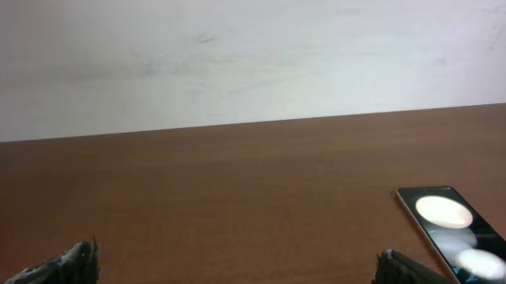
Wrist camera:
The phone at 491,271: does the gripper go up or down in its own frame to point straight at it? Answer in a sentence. To aim directly at the phone at 491,271, the end effector must shift, in its own frame, down.
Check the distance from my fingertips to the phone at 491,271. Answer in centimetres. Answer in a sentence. The distance separating the phone at 491,271 from the fingertips is 29.9 cm.
